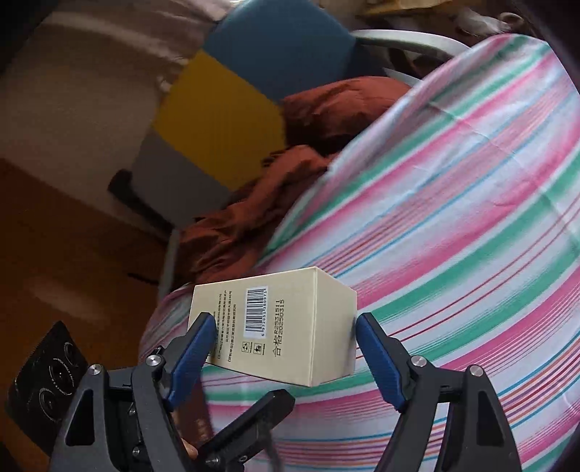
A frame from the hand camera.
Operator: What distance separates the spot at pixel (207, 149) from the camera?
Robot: 741 millimetres
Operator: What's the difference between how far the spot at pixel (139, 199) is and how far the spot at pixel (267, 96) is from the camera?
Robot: 402 millimetres
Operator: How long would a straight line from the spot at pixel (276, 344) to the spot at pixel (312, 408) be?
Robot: 130 millimetres
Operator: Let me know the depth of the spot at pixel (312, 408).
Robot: 168 millimetres
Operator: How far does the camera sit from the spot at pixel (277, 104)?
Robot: 618 millimetres
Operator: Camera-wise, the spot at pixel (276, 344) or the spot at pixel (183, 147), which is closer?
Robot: the spot at pixel (276, 344)
